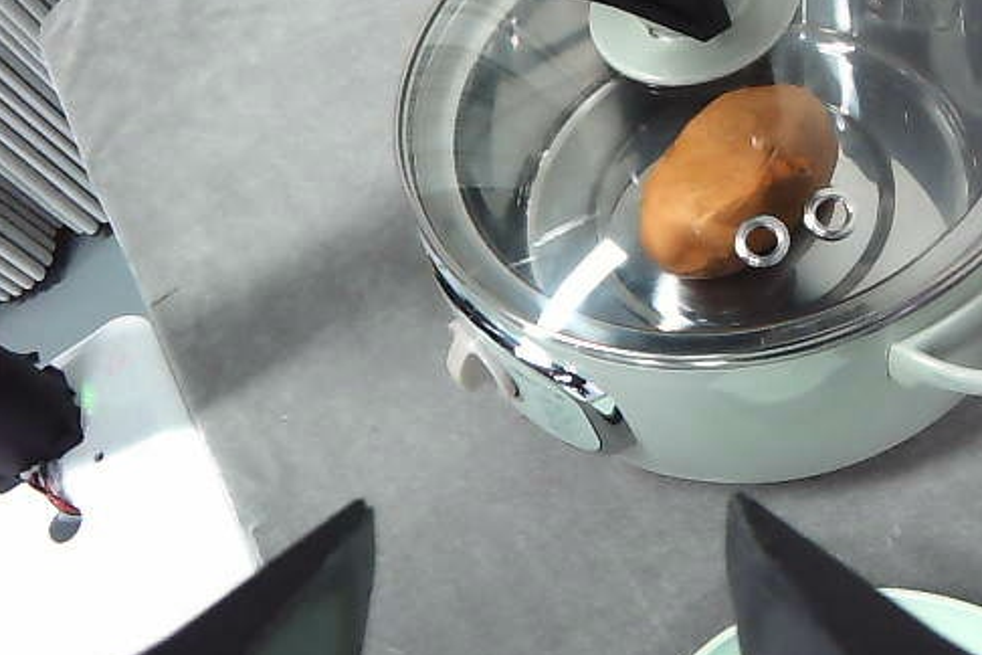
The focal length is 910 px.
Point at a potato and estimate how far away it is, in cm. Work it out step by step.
Location: (756, 150)
Endpoints: (666, 270), (809, 91)
Apparent span = sqrt((809 - 666)^2 + (270 - 91)^2) = 229 px
True span ≈ 9.0 cm
Depth = focal length * true span / apparent span = 910 * 9.0 / 229 = 35.8 cm
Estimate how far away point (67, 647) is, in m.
0.451
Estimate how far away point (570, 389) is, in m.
0.322
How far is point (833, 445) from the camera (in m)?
0.334
